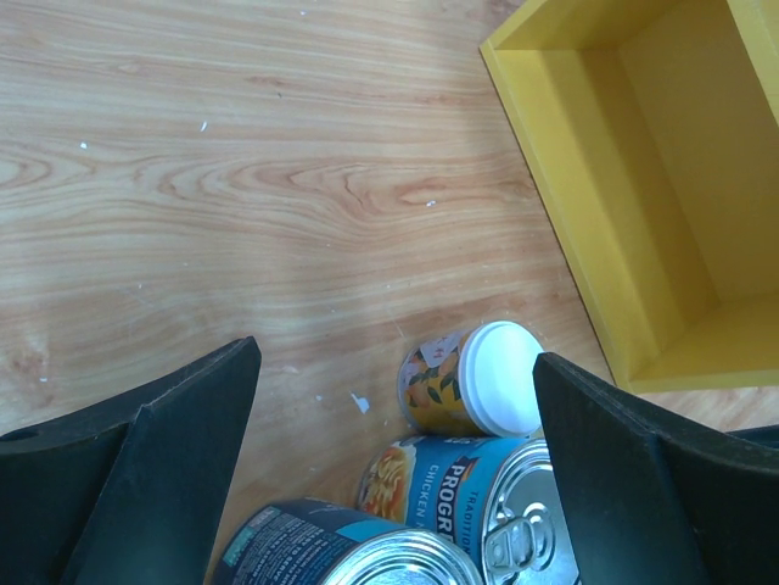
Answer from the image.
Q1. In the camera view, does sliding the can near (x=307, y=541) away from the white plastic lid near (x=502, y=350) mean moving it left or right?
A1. Left.

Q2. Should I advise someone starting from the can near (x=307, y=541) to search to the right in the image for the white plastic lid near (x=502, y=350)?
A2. Yes.

